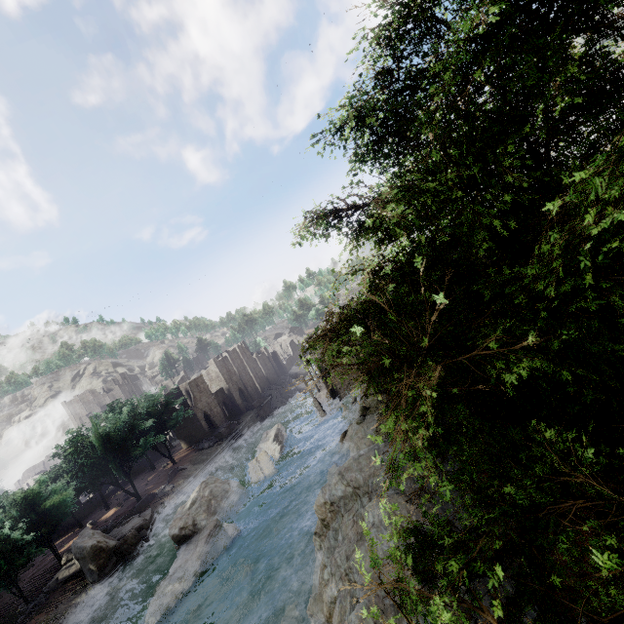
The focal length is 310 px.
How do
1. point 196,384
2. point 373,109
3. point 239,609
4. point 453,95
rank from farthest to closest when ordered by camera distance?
1. point 196,384
2. point 239,609
3. point 373,109
4. point 453,95

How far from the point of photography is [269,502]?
27.4m

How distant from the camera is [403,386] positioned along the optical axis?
366 cm

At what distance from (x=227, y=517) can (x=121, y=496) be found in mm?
27580

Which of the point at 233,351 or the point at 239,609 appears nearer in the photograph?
the point at 239,609

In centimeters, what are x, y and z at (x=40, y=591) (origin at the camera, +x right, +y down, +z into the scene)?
(-2377, 2445, 2731)

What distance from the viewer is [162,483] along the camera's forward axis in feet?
138

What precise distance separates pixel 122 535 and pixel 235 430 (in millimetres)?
25437

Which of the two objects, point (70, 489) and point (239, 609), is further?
point (70, 489)

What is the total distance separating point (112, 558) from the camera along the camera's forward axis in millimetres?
27047

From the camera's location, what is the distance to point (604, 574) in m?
2.31

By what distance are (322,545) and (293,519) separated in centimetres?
730

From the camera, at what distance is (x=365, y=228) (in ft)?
21.0

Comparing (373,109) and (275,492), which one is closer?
(373,109)

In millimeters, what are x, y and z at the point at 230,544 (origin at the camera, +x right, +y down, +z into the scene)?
(-6332, 18085, 24266)

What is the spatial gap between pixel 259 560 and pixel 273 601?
415 centimetres

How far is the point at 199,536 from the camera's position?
2452 centimetres

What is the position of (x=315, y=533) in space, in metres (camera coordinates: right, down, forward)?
(0.19, 12.06, 16.97)

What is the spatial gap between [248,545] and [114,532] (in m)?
18.2

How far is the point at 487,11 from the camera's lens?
308cm

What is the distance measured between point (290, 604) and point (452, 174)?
20357mm

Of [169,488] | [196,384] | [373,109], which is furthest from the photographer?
[196,384]

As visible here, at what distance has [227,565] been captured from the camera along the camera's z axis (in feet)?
72.2
